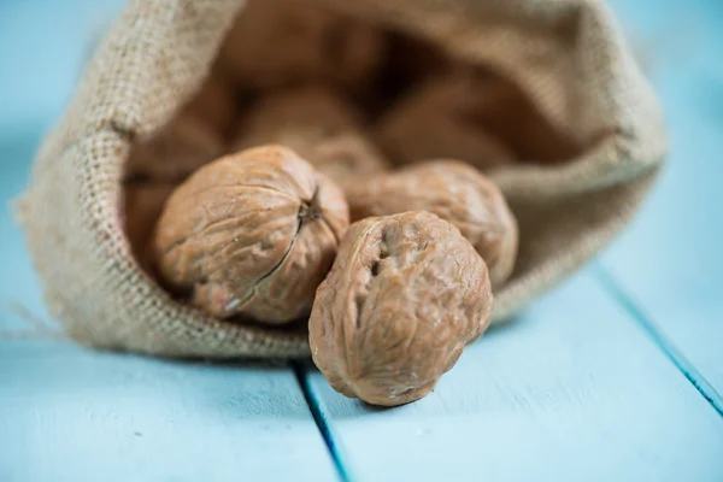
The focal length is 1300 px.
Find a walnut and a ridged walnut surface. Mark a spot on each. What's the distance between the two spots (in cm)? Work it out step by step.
Walnut: pixel (251, 234), depth ≈ 25.1 cm
Ridged walnut surface: pixel (399, 307), depth ≈ 23.3 cm
Offset in the image plane ≈ 3.1 cm
Depth offset = 25.1 - 23.3 = 1.8 cm
Total distance = √(offset in the image plane² + depth offset²) = √(3.1² + 1.8²) = 3.6 cm
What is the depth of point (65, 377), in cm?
26.0
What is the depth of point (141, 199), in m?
0.287
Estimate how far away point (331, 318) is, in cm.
24.1
